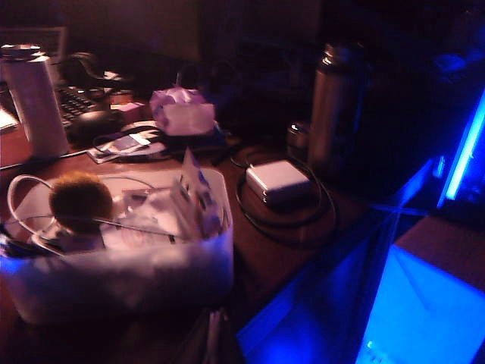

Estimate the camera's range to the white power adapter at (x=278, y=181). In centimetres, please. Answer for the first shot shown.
53.3 cm

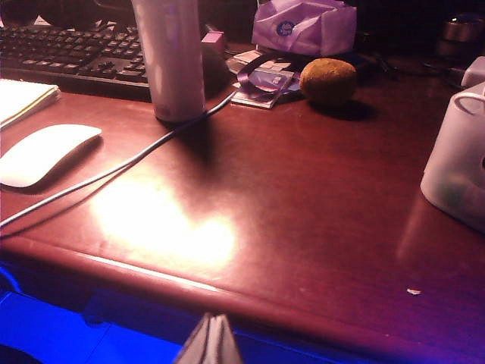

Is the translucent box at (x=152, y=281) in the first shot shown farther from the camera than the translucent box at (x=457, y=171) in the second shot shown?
yes

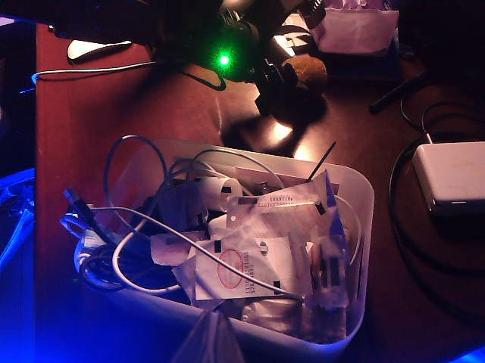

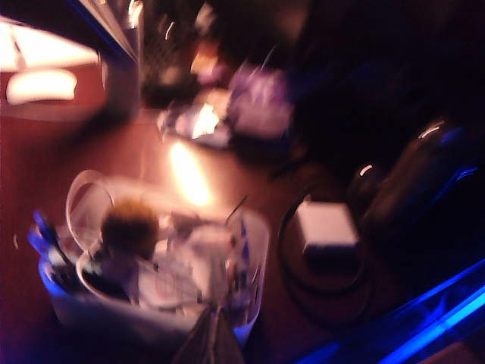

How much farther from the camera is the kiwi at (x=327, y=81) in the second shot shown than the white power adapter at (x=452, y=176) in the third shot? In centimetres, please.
6.5 cm

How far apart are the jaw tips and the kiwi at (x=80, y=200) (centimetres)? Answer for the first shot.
30.2 cm

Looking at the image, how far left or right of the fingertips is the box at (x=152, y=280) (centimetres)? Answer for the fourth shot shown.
9.4 cm left

